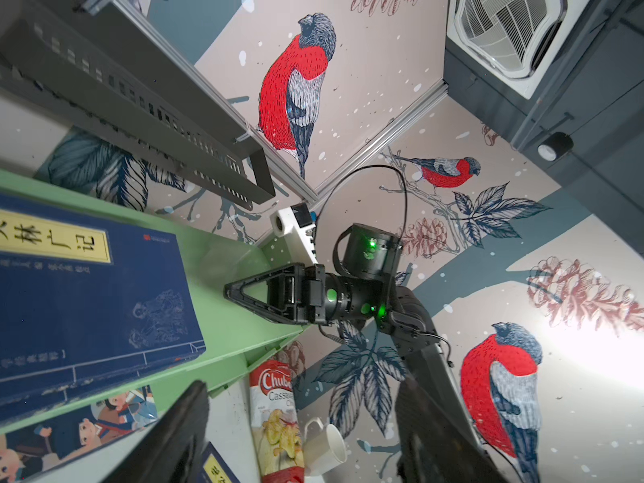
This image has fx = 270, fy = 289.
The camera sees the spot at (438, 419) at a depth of 7.7 centimetres.
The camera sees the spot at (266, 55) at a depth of 48.8 centimetres.
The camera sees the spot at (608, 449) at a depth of 66.4 centimetres.
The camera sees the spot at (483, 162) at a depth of 80.7 centimetres.
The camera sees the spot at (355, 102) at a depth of 73.0 centimetres.
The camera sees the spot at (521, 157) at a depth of 77.5 centimetres.
